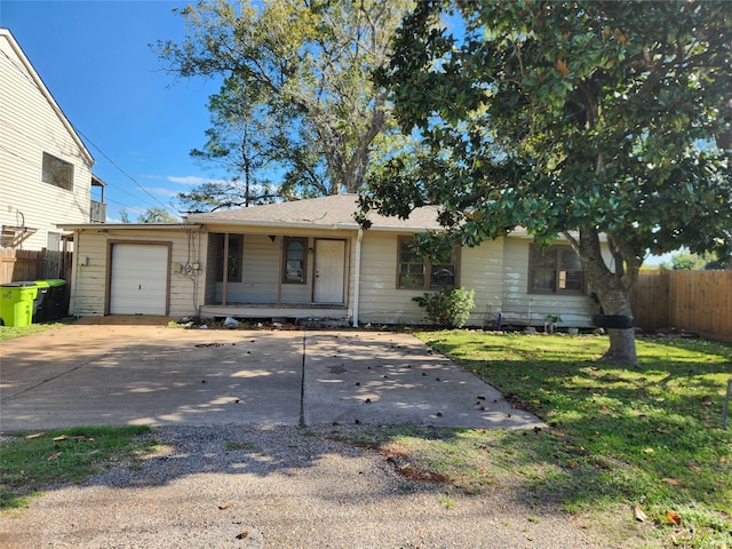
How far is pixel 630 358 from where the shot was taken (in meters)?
7.04

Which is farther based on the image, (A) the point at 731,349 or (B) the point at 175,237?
(B) the point at 175,237

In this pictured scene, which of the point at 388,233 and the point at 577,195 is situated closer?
the point at 577,195

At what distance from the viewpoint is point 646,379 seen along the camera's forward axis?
6.18 m

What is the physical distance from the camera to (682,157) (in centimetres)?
558

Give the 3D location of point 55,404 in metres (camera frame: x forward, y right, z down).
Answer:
(4.49, -3.31, 1.39)

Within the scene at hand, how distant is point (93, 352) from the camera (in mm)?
7211

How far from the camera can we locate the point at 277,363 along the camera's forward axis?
682 cm

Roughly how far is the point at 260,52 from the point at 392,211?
54.0 ft

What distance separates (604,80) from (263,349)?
23.4 feet

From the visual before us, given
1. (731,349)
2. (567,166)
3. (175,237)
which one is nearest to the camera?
(567,166)

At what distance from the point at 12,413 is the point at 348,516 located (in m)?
3.76

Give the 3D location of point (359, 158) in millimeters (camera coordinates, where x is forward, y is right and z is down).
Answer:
(20016, -299, -5524)

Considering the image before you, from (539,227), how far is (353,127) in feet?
50.5

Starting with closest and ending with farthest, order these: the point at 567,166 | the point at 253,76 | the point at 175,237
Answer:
the point at 567,166, the point at 175,237, the point at 253,76

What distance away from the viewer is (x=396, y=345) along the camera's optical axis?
28.7 ft

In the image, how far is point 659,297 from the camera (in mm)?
12625

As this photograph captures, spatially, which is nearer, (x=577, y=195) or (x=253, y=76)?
(x=577, y=195)

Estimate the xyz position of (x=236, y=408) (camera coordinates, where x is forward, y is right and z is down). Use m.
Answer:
(4.52, -1.39, 1.44)

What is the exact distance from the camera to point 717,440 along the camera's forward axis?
392cm

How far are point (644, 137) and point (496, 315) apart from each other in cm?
631

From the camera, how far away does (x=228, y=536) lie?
231 cm

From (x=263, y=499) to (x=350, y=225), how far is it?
871 cm
